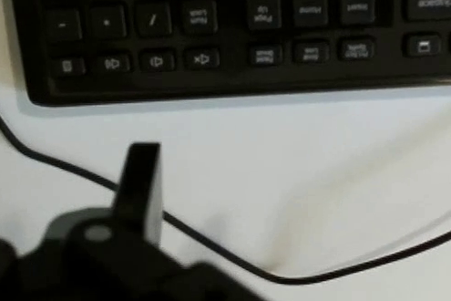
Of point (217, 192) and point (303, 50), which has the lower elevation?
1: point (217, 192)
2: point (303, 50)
1
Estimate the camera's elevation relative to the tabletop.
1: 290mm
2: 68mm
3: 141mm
1
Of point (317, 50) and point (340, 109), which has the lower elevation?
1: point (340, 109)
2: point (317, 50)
1
